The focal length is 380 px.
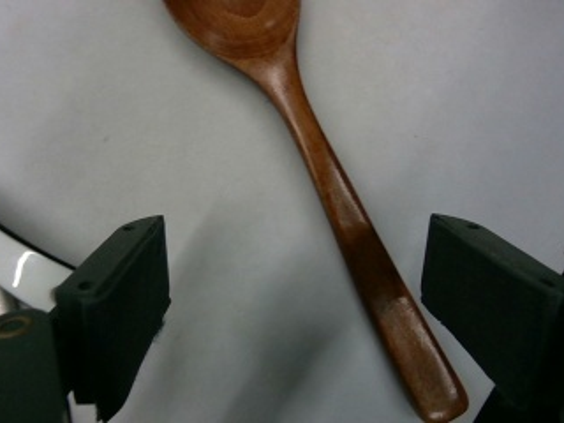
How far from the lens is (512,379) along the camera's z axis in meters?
0.07

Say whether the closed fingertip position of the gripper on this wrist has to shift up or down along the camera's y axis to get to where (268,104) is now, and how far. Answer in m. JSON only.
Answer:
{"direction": "up", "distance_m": 0.042}

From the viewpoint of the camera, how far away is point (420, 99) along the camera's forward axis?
0.412 feet

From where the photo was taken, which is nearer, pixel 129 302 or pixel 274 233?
pixel 129 302

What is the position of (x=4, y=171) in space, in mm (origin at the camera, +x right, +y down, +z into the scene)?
(-88, -13, 117)

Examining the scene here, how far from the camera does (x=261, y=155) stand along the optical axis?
0.399 ft

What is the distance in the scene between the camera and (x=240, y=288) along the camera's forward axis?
11.8cm

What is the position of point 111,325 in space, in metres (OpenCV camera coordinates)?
(-0.028, 0.019, 0.062)

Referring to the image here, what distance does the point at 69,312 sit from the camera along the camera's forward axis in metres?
0.06

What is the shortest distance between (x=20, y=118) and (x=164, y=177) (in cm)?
5.1

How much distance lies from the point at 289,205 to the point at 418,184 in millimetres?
41

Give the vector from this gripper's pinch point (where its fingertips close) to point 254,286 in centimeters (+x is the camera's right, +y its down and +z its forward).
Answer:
(-1.3, 1.5, 0.4)

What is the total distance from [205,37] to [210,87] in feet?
0.05

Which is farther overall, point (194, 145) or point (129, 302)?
point (194, 145)

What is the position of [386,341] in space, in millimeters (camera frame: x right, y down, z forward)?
(31, 38, 113)

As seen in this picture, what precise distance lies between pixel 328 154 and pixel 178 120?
1.93 inches

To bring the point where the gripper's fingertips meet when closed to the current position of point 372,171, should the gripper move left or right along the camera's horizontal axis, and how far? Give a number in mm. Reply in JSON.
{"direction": "right", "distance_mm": 24}

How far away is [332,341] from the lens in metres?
0.12

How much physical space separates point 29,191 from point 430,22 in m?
0.14

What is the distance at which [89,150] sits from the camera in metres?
0.12

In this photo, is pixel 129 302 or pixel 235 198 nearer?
pixel 129 302

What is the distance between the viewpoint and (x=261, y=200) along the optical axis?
0.395ft

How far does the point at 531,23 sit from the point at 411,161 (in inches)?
2.46

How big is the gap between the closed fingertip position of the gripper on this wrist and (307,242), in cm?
0.7

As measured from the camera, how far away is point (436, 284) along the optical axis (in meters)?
0.09
